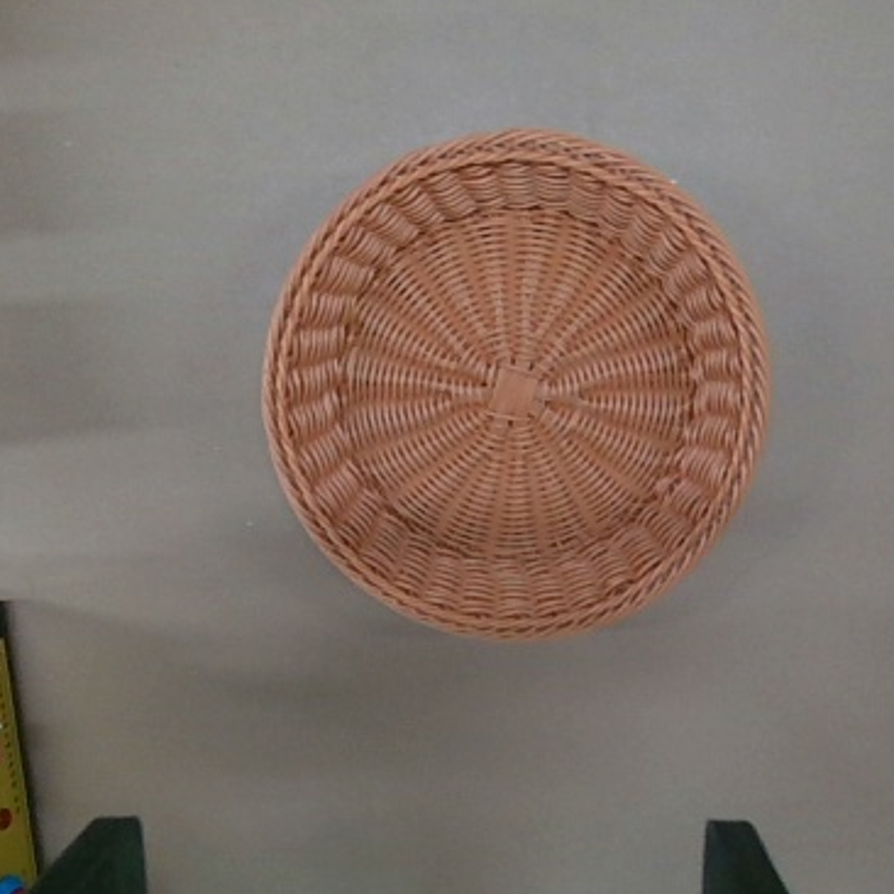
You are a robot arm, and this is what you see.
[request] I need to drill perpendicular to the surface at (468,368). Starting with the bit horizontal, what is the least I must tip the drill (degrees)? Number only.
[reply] 88
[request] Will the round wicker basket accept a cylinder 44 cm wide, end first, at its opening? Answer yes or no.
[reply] No.
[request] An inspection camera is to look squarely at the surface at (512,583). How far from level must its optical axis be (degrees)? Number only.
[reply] 41
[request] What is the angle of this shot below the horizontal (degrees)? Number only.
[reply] 81
